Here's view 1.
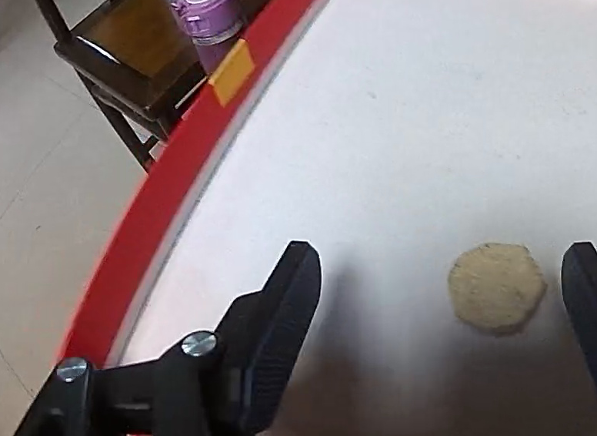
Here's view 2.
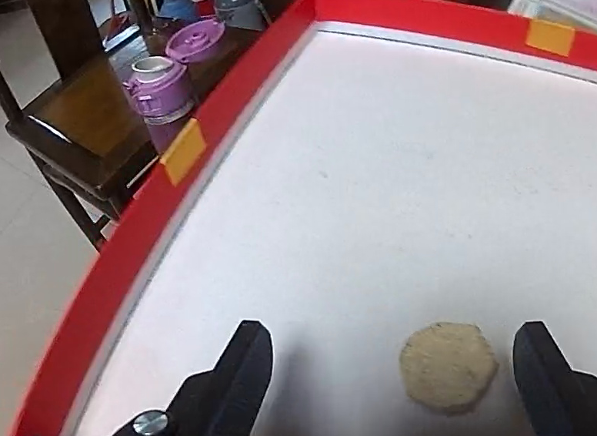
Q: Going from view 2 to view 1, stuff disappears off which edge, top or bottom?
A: top
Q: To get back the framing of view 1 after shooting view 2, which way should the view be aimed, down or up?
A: down
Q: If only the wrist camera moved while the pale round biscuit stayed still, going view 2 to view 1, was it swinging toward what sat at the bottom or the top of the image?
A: the bottom
